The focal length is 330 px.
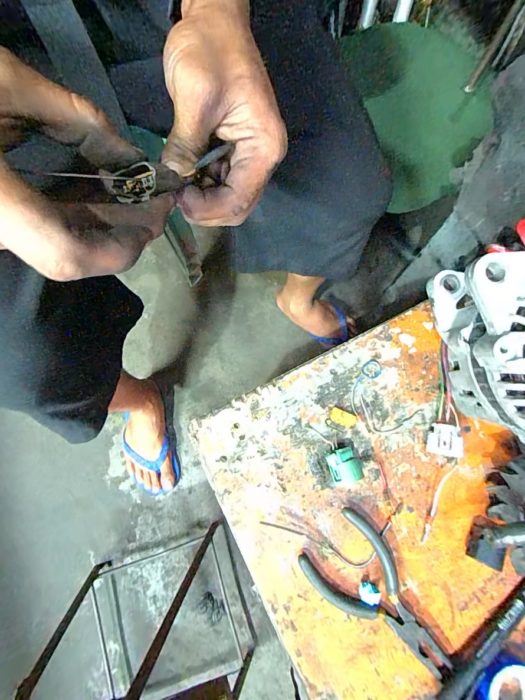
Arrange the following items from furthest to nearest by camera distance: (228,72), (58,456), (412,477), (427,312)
(58,456), (427,312), (412,477), (228,72)

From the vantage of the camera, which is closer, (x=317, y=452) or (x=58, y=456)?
(x=317, y=452)

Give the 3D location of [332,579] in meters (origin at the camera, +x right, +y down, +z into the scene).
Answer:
(0.059, 0.192, 0.276)

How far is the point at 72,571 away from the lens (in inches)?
27.40

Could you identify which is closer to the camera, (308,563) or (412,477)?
(308,563)

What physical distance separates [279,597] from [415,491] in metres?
0.147

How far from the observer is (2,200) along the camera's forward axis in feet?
0.388

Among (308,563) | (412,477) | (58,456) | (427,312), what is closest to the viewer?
(308,563)

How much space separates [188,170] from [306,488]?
0.266m

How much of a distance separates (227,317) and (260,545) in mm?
623

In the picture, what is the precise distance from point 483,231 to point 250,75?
1.269 ft

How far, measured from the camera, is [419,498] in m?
0.295

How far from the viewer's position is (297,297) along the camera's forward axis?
0.721 meters

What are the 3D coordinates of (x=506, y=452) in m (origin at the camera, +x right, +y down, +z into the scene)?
(0.230, 0.097, 0.311)

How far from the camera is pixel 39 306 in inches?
14.41

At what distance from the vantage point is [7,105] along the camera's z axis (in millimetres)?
136

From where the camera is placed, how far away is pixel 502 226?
0.409 meters

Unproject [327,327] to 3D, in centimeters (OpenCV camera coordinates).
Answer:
(15.4, -5.4, 77.8)

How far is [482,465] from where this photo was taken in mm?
304

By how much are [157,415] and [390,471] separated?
1.733 ft

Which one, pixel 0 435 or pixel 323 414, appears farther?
pixel 0 435

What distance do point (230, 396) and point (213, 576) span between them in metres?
0.377

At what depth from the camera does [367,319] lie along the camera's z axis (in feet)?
2.835
